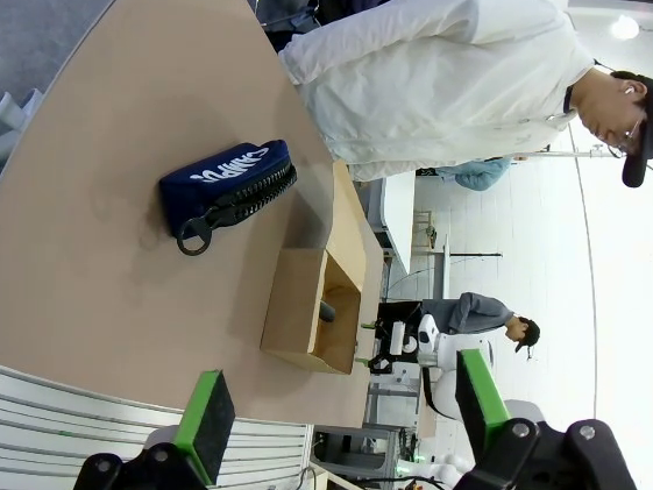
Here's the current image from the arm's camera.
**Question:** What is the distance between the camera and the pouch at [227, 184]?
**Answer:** 0.443 m

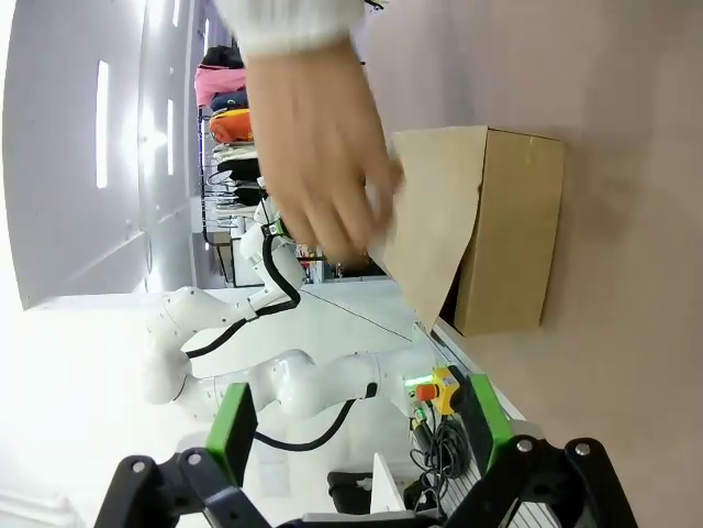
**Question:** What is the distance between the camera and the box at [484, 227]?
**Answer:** 0.312 m

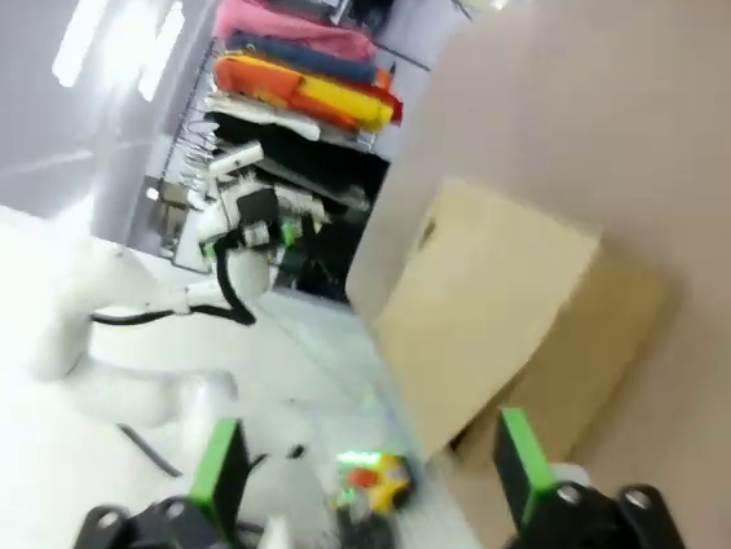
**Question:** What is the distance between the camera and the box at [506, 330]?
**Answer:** 0.303 m

